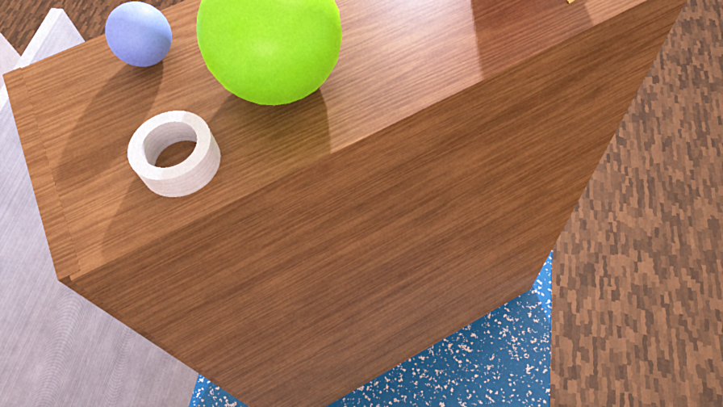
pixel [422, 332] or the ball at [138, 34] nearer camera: The ball at [138, 34].
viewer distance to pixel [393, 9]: 378mm.
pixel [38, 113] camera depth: 356mm.
